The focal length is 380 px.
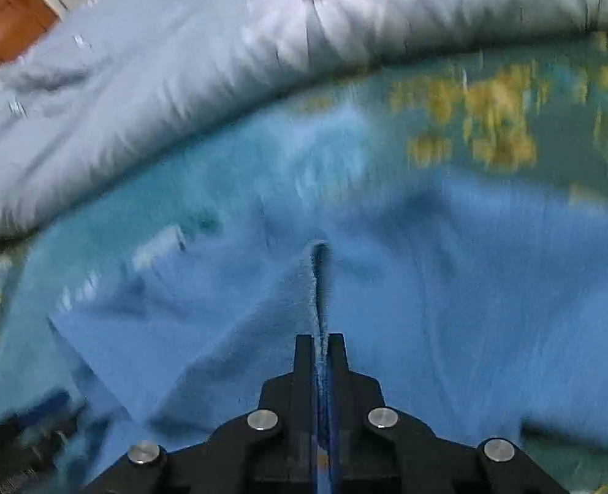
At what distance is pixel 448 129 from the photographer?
24.7 centimetres

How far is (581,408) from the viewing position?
0.369ft

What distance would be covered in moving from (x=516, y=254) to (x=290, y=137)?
22.6 centimetres

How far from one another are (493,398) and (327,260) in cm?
11.6

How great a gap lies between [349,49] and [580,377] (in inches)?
12.06

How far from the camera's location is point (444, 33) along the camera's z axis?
271 millimetres

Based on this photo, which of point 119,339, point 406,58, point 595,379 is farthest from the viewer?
point 406,58

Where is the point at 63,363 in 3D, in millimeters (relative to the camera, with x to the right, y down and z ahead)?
(-243, 117, 310)

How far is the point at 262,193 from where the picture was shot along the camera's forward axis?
297 millimetres

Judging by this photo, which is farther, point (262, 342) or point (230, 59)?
point (230, 59)

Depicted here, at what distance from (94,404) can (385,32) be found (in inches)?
15.17

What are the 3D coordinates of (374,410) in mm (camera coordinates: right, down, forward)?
(17, 39, 83)

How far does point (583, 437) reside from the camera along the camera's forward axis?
10.8 cm

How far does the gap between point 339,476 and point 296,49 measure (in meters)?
0.336

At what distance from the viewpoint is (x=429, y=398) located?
149 mm

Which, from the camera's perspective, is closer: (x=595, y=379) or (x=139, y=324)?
(x=595, y=379)

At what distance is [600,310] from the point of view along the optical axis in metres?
0.129

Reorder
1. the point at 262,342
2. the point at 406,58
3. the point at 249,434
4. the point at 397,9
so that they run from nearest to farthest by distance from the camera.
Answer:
the point at 249,434 < the point at 262,342 < the point at 397,9 < the point at 406,58

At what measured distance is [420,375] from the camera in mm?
157

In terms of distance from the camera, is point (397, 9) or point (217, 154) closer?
point (397, 9)

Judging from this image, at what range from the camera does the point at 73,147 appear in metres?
0.462

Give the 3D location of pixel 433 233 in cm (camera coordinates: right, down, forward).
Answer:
(6.2, -0.6, 17.4)

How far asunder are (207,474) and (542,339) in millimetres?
145
